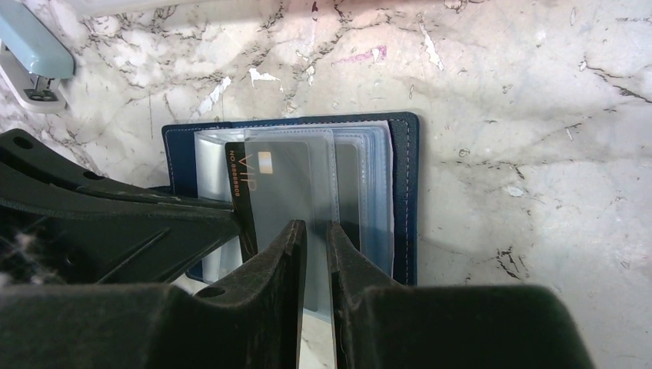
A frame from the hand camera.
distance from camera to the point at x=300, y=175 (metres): 0.157
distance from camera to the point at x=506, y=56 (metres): 0.117
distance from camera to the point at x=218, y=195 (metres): 0.188
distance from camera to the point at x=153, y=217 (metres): 0.164
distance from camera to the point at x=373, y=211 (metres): 0.144
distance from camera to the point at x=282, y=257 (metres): 0.100
